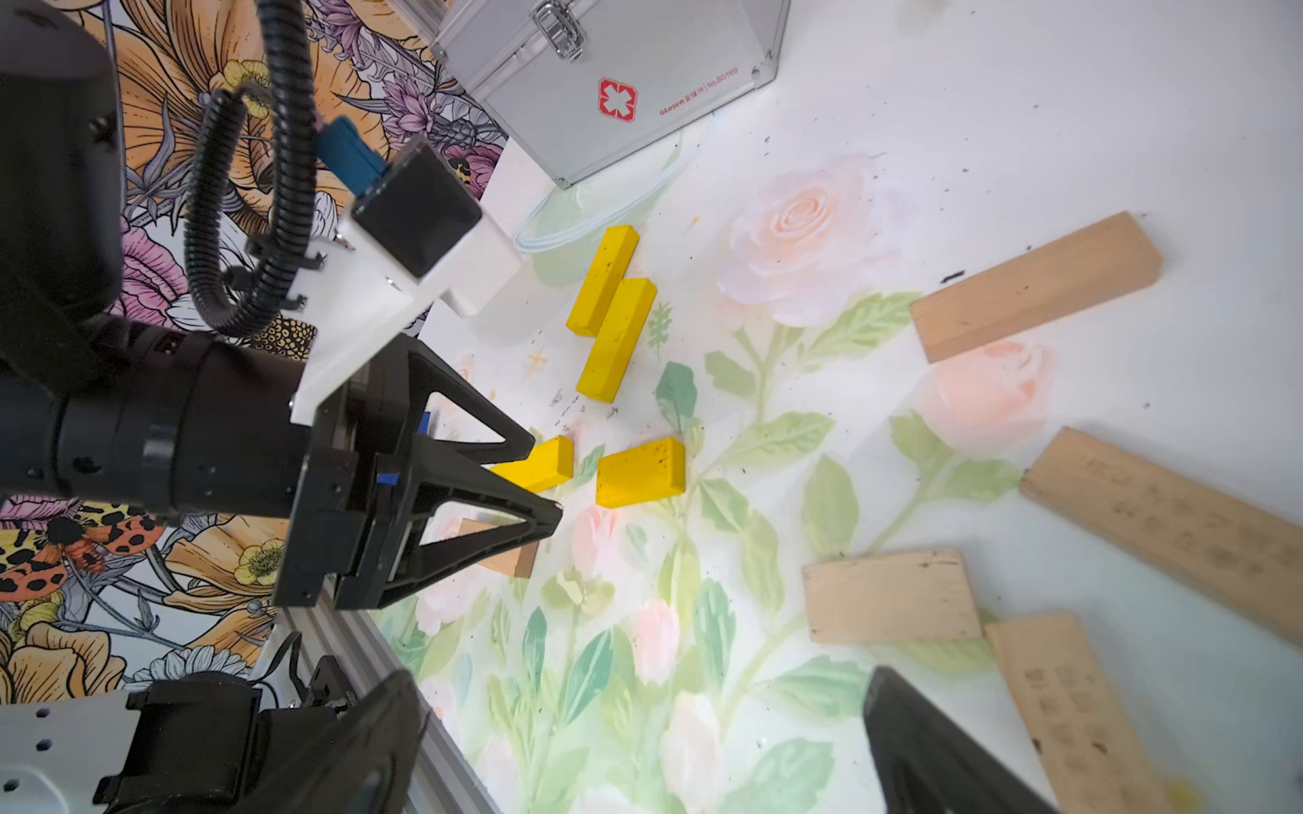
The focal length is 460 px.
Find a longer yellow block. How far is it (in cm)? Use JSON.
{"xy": [621, 326], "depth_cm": 33.7}
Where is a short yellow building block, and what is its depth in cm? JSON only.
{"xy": [640, 476], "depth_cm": 27.8}
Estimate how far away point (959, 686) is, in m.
0.165
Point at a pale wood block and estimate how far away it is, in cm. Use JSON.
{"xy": [1106, 261], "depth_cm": 17.3}
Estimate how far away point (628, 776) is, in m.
0.233
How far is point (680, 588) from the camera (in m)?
0.251
